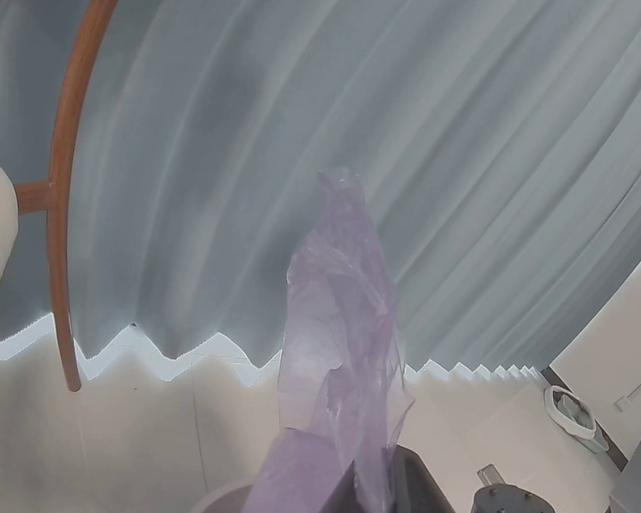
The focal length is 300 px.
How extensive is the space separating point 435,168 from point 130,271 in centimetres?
65.9

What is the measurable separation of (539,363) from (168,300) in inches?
87.17

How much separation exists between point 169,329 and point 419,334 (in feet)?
2.421

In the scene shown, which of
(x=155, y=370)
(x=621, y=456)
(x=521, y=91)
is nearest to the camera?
(x=521, y=91)

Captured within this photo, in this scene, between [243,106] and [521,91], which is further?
[521,91]

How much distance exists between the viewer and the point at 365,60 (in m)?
0.458

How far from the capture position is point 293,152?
527 millimetres

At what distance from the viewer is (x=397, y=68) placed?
17.20 inches

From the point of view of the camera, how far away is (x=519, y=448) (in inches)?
35.26

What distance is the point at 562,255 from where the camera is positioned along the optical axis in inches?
35.25

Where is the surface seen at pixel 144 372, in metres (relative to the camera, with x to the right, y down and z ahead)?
(-0.407, 0.244, 0.600)

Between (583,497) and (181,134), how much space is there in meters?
1.918

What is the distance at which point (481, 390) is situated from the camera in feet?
3.836

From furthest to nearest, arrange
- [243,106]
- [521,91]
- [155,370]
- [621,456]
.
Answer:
1. [621,456]
2. [155,370]
3. [521,91]
4. [243,106]

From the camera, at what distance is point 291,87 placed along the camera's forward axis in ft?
1.340

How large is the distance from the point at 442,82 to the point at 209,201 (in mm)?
410

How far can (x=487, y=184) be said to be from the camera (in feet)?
2.140

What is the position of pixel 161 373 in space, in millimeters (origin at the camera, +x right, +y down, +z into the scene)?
(-373, 254, 620)

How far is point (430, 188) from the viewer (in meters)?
0.611

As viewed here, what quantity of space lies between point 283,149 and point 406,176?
0.277 metres

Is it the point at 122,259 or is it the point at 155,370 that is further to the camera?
the point at 155,370

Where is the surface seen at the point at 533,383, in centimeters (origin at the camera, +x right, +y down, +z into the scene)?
(145.4, 85.6, 157.4)

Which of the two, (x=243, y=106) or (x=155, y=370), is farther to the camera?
(x=155, y=370)
